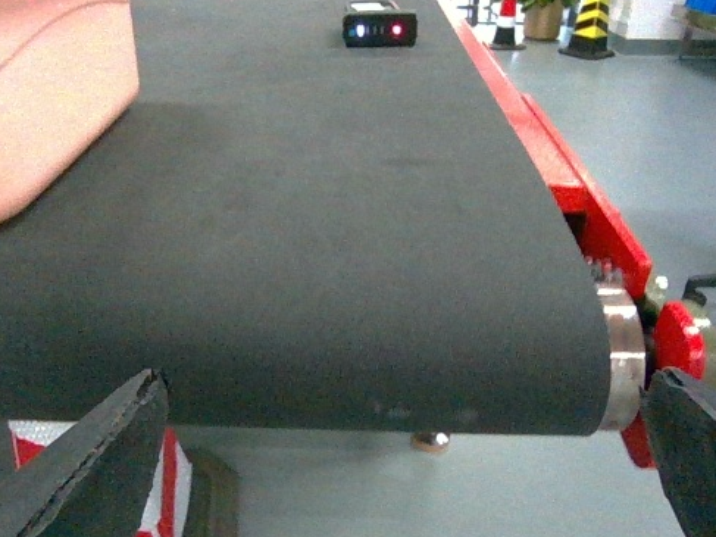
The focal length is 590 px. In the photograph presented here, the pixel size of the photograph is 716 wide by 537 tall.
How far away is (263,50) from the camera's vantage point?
0.794 metres

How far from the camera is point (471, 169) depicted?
0.452 metres

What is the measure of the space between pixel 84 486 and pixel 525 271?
0.294 metres

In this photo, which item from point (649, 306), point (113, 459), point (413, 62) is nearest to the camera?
point (113, 459)

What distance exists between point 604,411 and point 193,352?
8.79 inches

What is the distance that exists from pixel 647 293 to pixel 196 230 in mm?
276

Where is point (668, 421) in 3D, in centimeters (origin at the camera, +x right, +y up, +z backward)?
(4.9, -2.4, -9.4)

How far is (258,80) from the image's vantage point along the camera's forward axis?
2.174ft

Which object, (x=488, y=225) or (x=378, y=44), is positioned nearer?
(x=488, y=225)

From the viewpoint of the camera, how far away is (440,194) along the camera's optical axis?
0.416 m

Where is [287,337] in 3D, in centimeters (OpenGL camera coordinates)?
(-3.7, -3.6, -30.7)

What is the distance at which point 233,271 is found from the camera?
335 mm

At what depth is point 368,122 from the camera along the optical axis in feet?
1.788

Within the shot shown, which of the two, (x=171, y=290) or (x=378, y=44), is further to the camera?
(x=378, y=44)

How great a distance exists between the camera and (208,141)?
0.495 metres

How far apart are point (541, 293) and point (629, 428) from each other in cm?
10.4

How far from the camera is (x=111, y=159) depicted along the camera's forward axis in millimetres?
455

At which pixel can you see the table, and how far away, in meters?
[312,212], 0.391 meters
